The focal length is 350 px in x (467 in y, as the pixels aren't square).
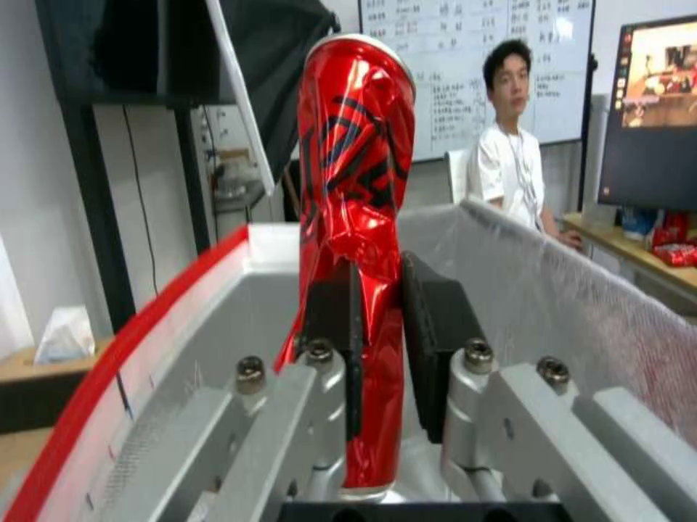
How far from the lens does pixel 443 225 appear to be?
0.306 m

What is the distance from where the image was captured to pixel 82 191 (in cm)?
74.7

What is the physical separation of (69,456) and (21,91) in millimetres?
838

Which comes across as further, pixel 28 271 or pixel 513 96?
pixel 513 96

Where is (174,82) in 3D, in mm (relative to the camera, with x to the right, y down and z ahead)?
(-476, -369, 952)

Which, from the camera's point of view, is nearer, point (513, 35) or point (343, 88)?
point (343, 88)

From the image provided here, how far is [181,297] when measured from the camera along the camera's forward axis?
21.7 cm

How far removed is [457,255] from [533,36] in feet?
9.328

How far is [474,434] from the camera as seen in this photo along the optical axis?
0.086 metres

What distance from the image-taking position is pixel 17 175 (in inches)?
26.55

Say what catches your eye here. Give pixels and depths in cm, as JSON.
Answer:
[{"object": "dented red metal drink can", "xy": [356, 182], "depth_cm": 13.5}]

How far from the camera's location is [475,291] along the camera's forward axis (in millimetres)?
306

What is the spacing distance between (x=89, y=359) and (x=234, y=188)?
4.103 ft

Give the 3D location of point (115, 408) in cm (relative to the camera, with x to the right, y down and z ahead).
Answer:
(-10.1, 4.7, 15.1)

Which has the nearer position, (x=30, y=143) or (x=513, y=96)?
(x=30, y=143)

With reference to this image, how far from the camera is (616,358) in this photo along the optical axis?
0.664 ft

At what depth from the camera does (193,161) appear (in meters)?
1.259

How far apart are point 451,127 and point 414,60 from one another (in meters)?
0.465
